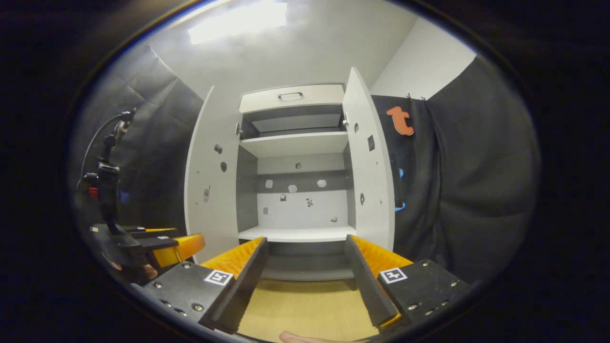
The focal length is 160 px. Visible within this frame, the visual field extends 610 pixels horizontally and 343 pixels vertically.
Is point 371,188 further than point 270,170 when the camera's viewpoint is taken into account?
No

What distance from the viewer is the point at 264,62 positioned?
4.801 feet

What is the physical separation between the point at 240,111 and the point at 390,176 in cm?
66.6

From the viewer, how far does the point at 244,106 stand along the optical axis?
595mm

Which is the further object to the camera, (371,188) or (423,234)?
(423,234)

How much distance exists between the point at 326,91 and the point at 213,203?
0.707m

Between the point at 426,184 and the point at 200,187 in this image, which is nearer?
the point at 200,187

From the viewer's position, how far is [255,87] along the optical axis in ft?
6.290

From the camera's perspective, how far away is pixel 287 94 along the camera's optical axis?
2.010 ft

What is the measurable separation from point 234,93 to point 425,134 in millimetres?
1342

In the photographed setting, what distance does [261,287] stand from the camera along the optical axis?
0.545 meters

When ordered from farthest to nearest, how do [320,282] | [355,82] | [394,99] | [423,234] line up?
[394,99]
[423,234]
[320,282]
[355,82]

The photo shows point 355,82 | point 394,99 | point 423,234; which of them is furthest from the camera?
point 394,99

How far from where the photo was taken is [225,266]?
0.085 meters

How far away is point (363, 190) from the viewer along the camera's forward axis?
0.464m

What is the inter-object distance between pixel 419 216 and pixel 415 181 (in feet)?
0.991

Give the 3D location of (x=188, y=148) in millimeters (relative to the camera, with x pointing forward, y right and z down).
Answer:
(895, -902, -229)

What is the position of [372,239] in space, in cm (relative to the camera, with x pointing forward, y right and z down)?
(36.8, 19.0, 20.8)

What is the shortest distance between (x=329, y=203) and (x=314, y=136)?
1.442ft

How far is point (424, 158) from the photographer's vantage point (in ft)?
2.914

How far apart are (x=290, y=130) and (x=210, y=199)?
2.103ft

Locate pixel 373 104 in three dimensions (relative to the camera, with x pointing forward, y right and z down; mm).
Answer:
(343, 182, -218)

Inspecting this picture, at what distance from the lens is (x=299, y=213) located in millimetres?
819
